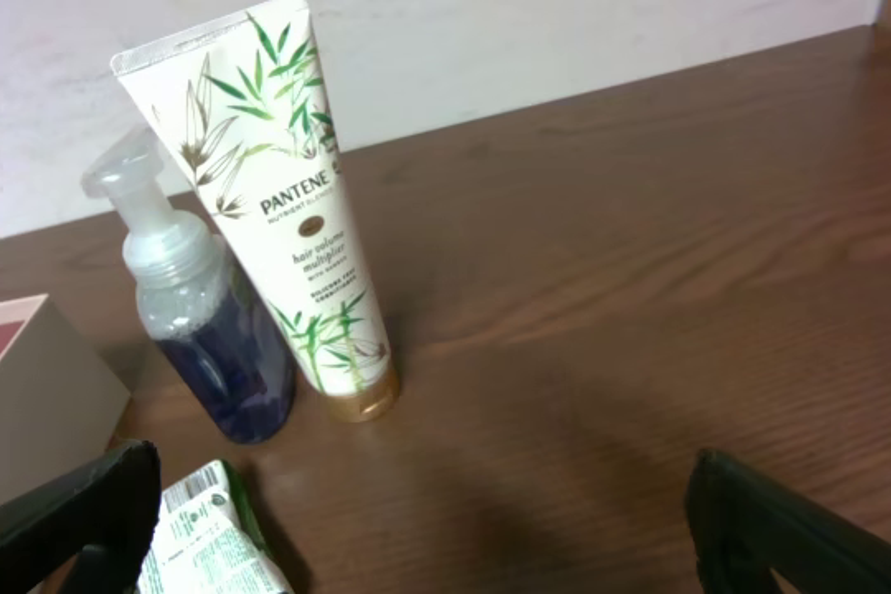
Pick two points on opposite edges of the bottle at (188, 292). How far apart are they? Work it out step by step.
Physical size ≈ 16.8 cm
Edges: (100, 157), (278, 429)
Size in the image = √((278 − 100)² + (429 − 157)²) = 325 px
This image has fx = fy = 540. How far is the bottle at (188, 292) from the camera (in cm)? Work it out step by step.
Depth = focal length × physical size ÷ size in the image = 540 × 16.8 ÷ 325 = 27.9 cm
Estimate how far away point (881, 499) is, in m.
0.219
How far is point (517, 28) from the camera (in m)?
0.540
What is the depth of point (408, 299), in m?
0.381
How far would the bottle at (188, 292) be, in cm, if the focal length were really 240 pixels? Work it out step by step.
Depth = focal length × physical size ÷ size in the image = 240 × 16.8 ÷ 325 = 12.4 cm
